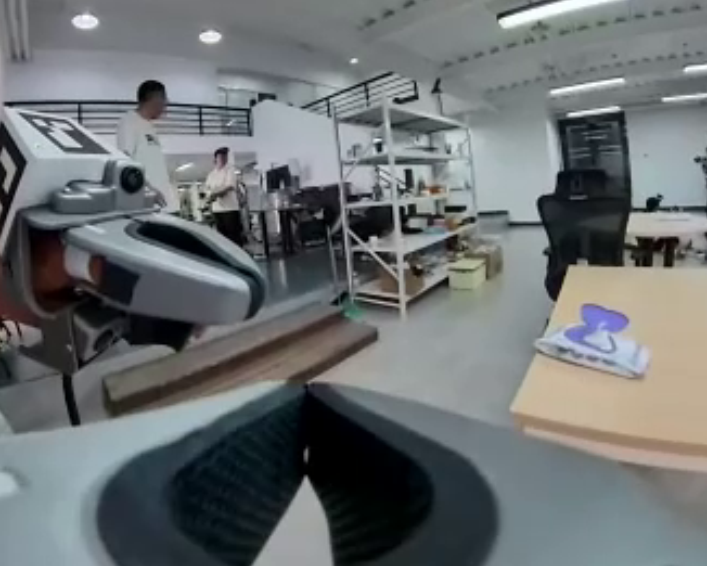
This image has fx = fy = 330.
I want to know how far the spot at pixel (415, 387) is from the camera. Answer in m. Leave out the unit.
2.02
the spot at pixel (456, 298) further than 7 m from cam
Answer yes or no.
no
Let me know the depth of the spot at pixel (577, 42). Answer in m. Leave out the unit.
3.16
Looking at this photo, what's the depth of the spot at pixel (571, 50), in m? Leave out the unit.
3.28
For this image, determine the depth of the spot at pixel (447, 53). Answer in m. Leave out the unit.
3.93
